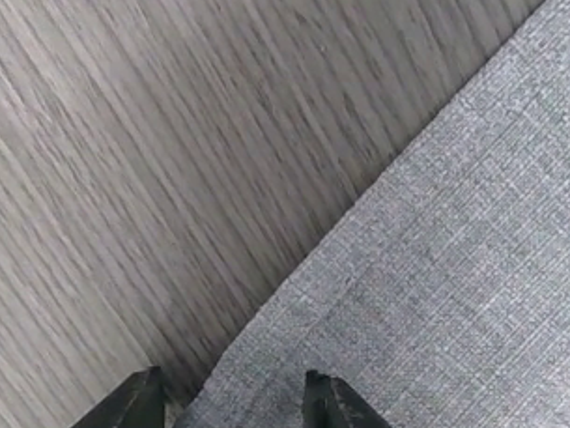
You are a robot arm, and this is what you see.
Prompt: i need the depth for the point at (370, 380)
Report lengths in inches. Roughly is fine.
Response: around 6in

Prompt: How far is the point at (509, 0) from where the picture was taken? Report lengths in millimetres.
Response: around 135mm

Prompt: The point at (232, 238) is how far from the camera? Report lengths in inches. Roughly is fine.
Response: around 6in

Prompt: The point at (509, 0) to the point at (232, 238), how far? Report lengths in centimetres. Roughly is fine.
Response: around 7cm

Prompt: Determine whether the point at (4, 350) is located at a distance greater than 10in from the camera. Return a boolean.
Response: false

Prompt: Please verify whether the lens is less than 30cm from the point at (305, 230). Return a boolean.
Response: true

